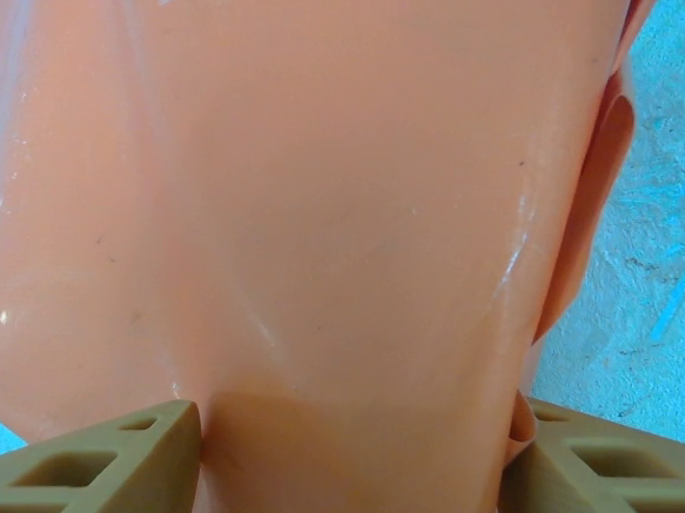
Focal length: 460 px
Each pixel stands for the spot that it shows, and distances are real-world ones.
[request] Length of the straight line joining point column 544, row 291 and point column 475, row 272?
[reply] 10 mm
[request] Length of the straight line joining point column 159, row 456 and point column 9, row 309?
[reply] 85 mm
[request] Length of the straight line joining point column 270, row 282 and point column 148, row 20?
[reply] 70 mm
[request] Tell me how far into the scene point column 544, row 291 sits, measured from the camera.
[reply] 65 mm
